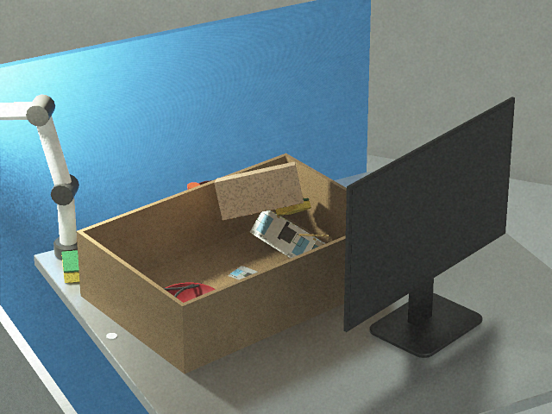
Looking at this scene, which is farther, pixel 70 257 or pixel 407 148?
pixel 407 148

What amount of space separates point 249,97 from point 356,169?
43.6cm

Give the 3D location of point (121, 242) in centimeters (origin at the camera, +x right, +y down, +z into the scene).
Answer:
(-35.2, 8.1, 410.9)

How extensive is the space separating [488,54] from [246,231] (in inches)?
89.52

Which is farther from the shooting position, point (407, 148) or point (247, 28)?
point (407, 148)

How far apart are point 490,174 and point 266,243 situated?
614 mm

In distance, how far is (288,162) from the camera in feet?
14.229

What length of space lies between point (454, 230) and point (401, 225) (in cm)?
21.1

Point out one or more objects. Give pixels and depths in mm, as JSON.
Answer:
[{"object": "box", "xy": [259, 191], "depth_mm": 4049}, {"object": "sponge", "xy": [294, 208], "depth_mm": 4201}]

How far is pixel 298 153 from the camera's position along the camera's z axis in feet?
15.879

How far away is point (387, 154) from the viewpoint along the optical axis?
6723 mm

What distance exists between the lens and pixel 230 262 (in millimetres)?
4229

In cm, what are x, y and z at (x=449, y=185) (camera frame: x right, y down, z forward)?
(37.2, -4.5, 386.6)

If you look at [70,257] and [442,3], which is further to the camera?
[442,3]

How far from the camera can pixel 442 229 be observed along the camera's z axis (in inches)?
153.74

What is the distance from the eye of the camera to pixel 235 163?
15.611 ft

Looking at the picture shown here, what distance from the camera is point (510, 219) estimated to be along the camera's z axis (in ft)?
20.751

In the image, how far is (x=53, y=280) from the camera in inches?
164.25
